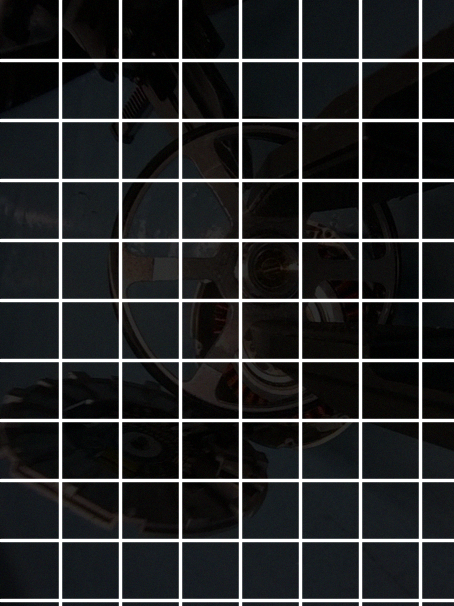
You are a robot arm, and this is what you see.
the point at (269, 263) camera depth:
95 mm
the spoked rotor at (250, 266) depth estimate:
95 mm
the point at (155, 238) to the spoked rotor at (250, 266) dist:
199 mm
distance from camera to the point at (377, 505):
157 mm
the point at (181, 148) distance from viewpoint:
98 mm
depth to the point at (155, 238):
280 mm
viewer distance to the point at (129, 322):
97 mm
